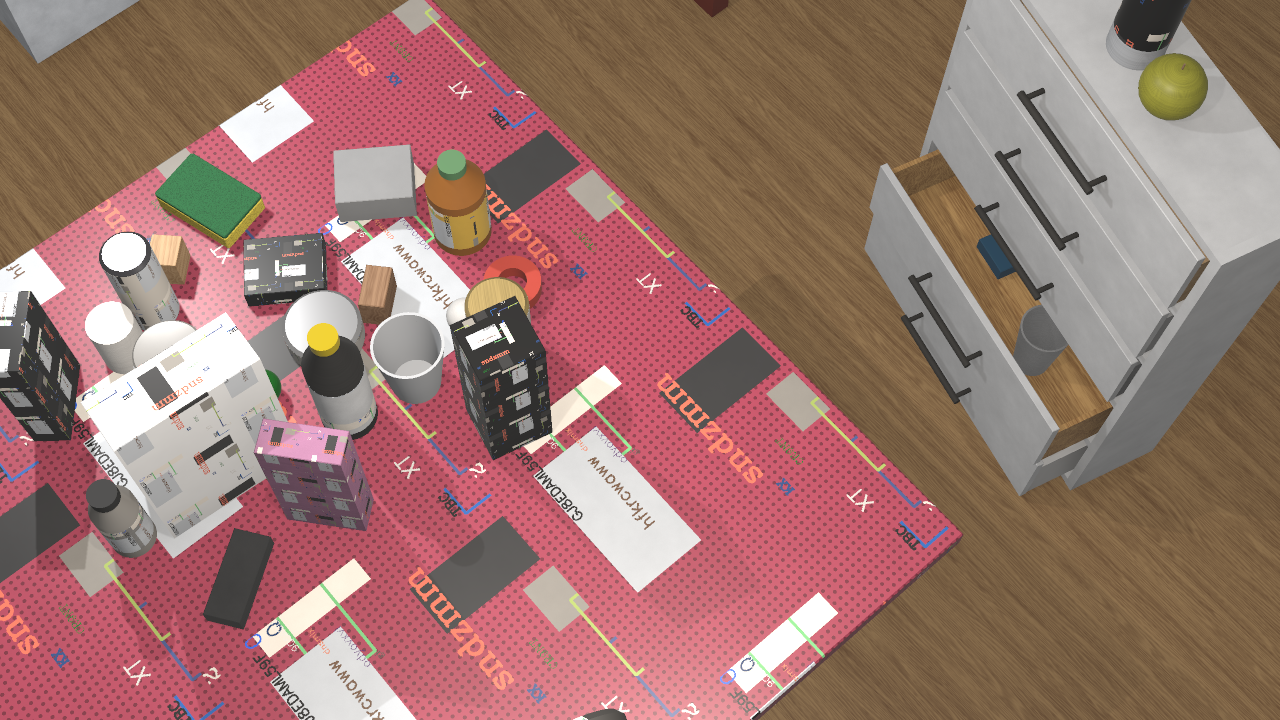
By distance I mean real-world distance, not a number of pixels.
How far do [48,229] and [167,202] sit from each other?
3.718 feet

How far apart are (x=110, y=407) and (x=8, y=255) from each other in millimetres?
1473

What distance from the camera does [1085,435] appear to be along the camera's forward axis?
8.422 ft

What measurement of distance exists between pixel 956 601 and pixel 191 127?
1546 millimetres

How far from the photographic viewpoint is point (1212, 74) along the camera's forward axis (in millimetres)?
2164

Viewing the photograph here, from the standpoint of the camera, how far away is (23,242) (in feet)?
9.490

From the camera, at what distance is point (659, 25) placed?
3.104 m

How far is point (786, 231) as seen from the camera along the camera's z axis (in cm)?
292.2

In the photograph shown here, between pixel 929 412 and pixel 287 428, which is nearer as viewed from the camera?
pixel 287 428

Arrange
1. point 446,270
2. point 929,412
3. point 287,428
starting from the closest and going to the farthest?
point 287,428, point 446,270, point 929,412

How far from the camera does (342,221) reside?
6.246ft

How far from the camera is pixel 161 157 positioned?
296.9 cm

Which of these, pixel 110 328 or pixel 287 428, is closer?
pixel 287 428

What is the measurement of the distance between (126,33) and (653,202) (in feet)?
3.335

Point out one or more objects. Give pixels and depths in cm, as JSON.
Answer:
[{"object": "block", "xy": [171, 256], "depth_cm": 183.4}, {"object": "bottle", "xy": [338, 382], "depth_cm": 167.1}]

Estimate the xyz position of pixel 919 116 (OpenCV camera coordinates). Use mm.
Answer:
(498, -434, 3026)

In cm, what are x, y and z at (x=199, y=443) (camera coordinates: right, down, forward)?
(-42.1, 8.0, 162.2)

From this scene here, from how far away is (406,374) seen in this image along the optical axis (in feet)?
5.976
